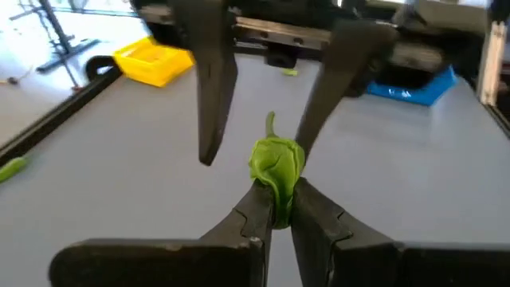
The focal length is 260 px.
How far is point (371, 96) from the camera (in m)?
0.491
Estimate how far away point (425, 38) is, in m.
0.123
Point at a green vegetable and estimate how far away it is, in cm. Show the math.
Pixel: (276, 159)
Opposite edges: (248, 163), (298, 176)
Apparent span = √((298 - 248)² + (176 - 163)²) = 52 px
Actual span ≈ 2.1 cm
Depth = focal length · actual span / apparent span = 260 · 2.1 / 52 = 10.5 cm
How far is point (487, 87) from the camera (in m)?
0.485
